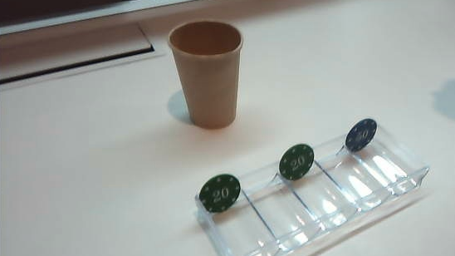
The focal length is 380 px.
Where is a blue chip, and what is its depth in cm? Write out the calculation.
Location: (362, 134)
Endpoints: (347, 148), (373, 121)
Size in the image = √((373 - 347)² + (148 - 121)²) = 37 px
True size ≈ 4.1 cm
Depth = focal length × true size / size in the image = 380 × 4.1 / 37 = 42.1 cm
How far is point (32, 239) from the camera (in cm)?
31.3
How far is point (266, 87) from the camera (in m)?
0.478
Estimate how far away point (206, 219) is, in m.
0.320
